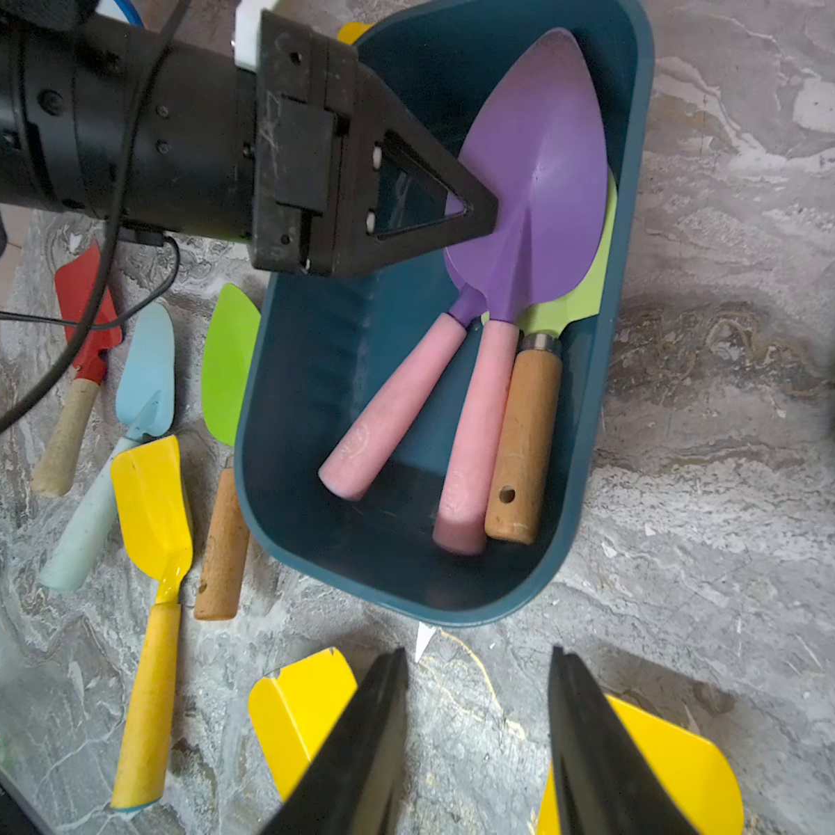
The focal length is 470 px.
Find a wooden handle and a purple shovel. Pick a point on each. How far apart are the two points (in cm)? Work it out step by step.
Wooden handle: at (538, 369), depth ≈ 20.9 cm
Purple shovel: at (533, 149), depth ≈ 21.8 cm
Gap in the image plane ≈ 9.7 cm
Depth gap = 21.8 − 20.9 = 0.9 cm
Total distance = √(gap in the image plane² + depth gap²) = √(9.7² + 0.9²) = 9.7 cm
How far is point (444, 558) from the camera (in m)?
0.22
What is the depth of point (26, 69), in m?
0.13
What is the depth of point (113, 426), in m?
0.37
